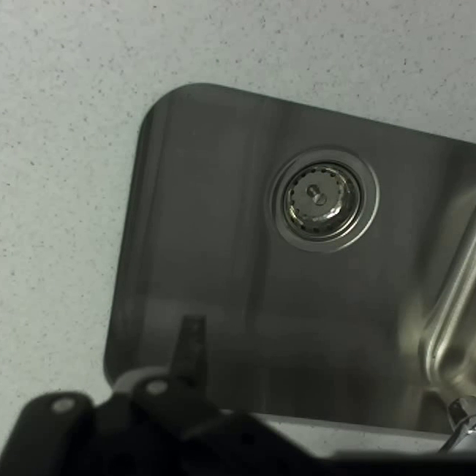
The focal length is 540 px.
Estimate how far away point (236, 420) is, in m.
0.10
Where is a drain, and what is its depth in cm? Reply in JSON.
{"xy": [325, 194], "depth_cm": 57.0}
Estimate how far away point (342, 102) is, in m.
0.36
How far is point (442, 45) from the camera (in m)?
0.34
